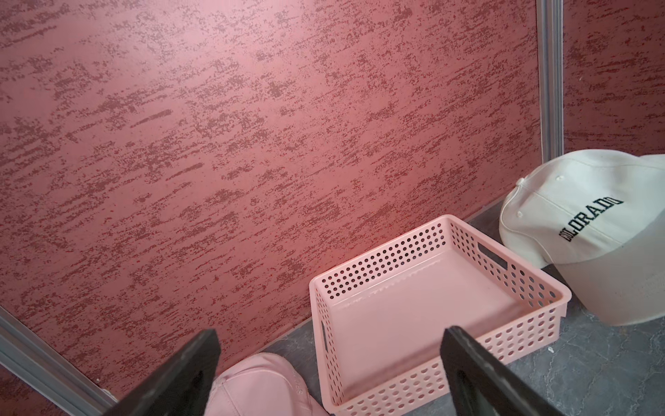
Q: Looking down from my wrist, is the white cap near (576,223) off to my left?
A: No
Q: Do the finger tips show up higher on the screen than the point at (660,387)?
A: Yes
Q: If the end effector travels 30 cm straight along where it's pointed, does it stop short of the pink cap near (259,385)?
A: No
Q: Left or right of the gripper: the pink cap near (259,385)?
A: left
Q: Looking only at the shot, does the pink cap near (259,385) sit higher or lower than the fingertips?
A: Lower
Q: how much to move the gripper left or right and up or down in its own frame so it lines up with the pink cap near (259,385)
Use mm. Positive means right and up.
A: [-103, -283]
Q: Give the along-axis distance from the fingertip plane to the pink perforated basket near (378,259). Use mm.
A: 351
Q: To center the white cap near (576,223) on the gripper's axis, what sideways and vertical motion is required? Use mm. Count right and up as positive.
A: [+311, -62]
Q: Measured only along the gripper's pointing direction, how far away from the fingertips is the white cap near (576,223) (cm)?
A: 19.1
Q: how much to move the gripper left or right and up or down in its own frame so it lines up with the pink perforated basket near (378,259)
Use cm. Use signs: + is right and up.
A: [+10.7, -24.4]
